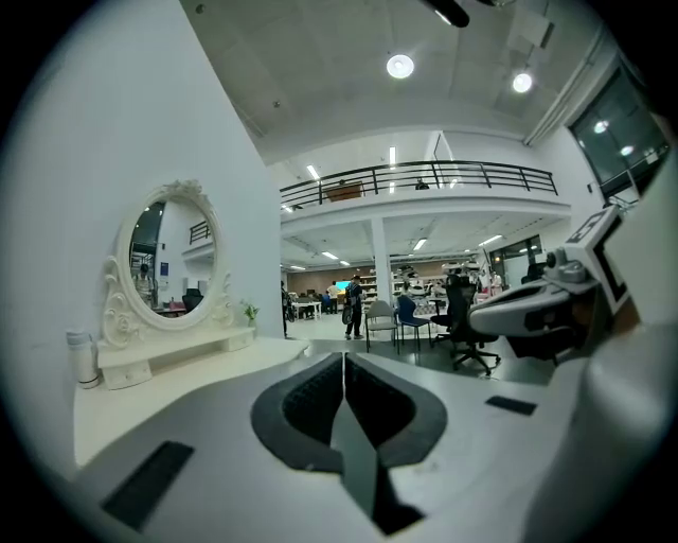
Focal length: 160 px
**How far does the spot at pixel (448, 175) sit from the spot at pixel (227, 356)? (in m) Leave out the unit.**
4.46

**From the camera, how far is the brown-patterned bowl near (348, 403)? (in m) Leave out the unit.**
no brown-patterned bowl in this image

